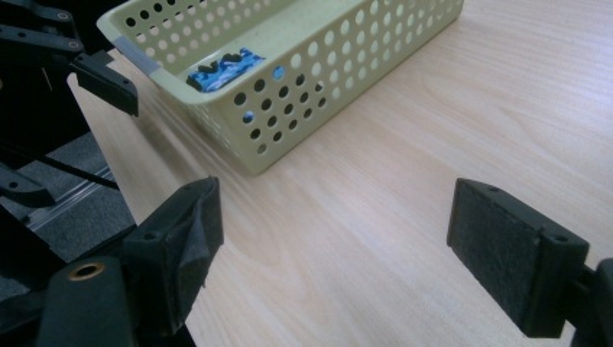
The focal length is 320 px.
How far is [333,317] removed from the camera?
171 mm

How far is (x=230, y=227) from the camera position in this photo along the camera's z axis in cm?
21.9

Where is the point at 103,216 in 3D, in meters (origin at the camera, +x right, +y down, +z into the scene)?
(-0.741, 0.157, 1.142)

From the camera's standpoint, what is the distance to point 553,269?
0.212 ft

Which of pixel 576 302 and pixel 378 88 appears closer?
pixel 576 302

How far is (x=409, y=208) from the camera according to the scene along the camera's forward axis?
0.200 m

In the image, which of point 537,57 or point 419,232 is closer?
point 419,232

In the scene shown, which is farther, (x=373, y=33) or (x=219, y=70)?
(x=219, y=70)

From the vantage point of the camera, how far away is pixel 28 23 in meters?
0.188

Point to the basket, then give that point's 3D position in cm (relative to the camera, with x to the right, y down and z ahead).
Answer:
[326,65], at (1.4, -7.6, 22.2)

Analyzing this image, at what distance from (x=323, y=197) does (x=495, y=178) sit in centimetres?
11.2

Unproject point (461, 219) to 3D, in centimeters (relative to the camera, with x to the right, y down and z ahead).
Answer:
(4.7, 1.4, 9.4)

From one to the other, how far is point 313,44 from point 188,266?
7.14 inches

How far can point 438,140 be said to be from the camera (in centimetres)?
22.8

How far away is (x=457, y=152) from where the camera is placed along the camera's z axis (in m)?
0.219

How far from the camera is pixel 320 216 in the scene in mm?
211

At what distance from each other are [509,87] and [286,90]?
6.96 inches

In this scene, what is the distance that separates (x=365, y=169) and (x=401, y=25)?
4.99 inches
